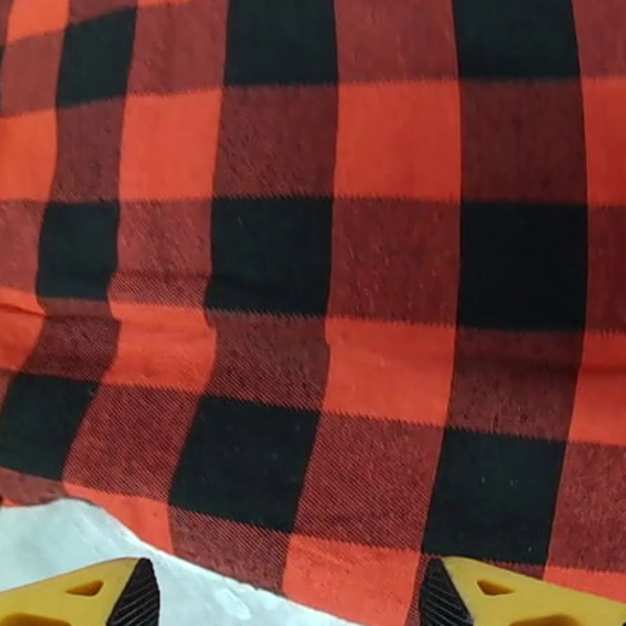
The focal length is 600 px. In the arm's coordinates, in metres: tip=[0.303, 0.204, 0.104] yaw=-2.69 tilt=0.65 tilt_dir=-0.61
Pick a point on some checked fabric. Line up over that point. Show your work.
Checked fabric: at (349, 219)
Where the gripper would land: (390, 480)
Error right in the image ≈ -0.013 m
Error up in the image ≈ 0.077 m
Image right, in the arm's axes = (cos(yaw), sin(yaw)) = (cos(-2.69), sin(-2.69)) = (-0.900, -0.436)
Image up, in the arm's axes = (-sin(yaw), cos(yaw)) = (0.436, -0.900)
Move = error right * image right + error up * image up = -0.013 * (-0.900, -0.436) + 0.077 * (0.436, -0.900) = (0.045, -0.064) m
Goal = tip + move = (0.303, 0.204) + (0.045, -0.064) = (0.348, 0.140) m
Length of the move = sqrt(0.045^2 + (-0.064)^2) = 0.078 m
Lined up before moving (within 0.02 m)? 0.078 >= 0.02, so no
